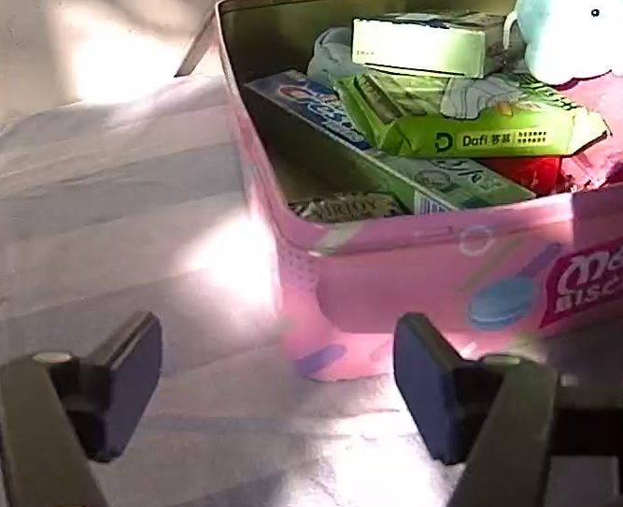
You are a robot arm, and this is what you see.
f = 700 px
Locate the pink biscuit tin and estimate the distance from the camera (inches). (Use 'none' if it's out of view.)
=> (526,273), 10 inches
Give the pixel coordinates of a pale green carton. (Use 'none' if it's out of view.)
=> (422,43)
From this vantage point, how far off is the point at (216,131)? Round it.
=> 17 inches
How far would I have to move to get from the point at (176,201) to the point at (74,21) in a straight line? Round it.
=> 8 inches
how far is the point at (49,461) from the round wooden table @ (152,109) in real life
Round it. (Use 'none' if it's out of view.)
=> none
